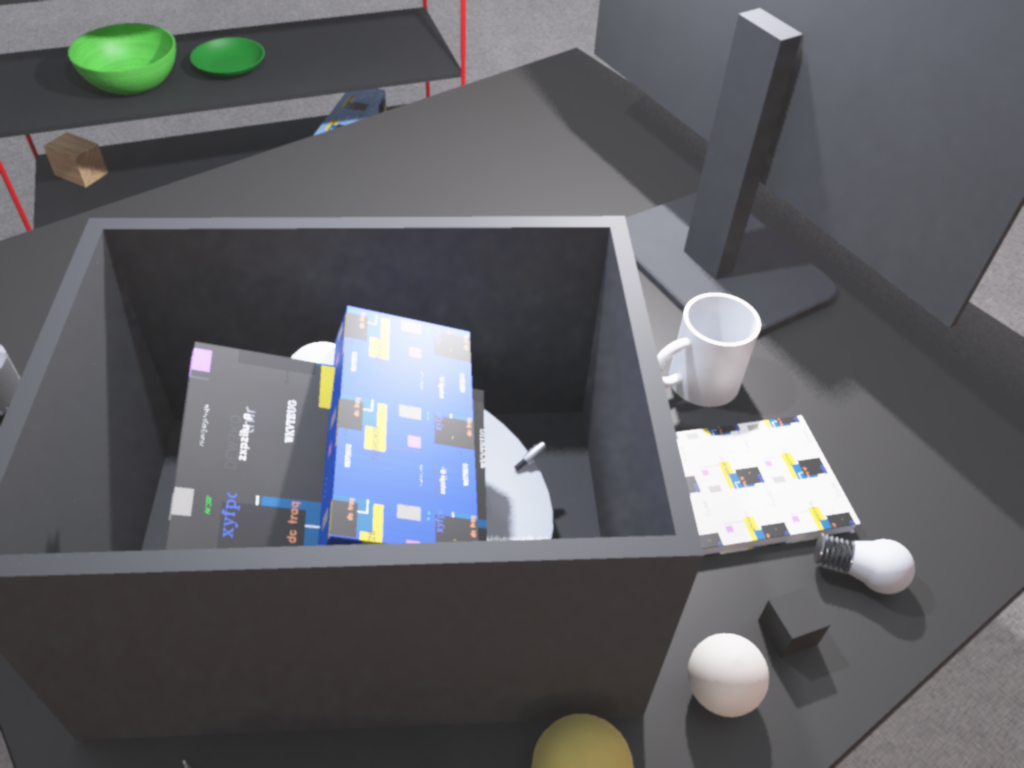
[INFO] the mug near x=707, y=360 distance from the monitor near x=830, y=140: 22.2 cm
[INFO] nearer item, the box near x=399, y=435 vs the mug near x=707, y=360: the box
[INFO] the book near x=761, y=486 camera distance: 76.9 cm
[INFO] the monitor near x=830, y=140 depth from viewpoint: 78.5 cm
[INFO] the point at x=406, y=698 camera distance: 59.7 cm
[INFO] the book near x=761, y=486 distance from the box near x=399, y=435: 36.1 cm
